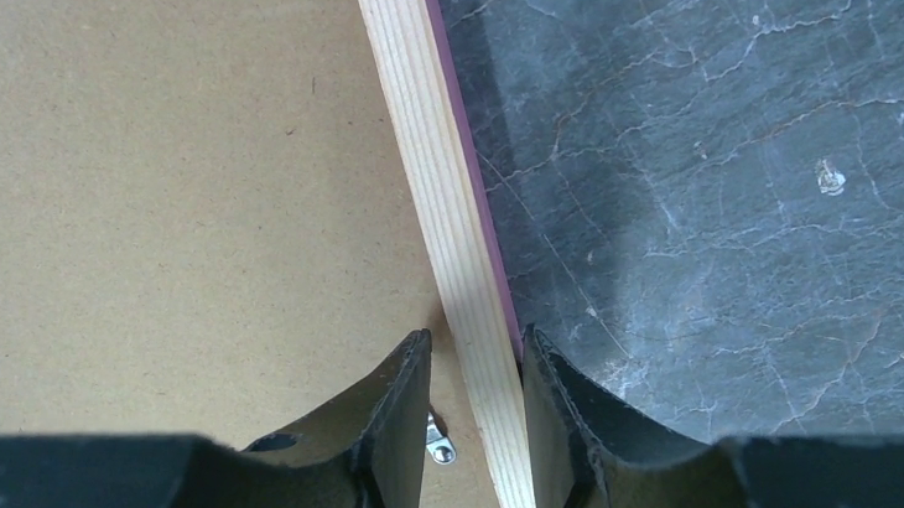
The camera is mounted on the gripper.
Input: Give the lateral move that would center the gripper on the metal clip seen at 438,445. A rough figure will do.
Output: Left by 12 mm.
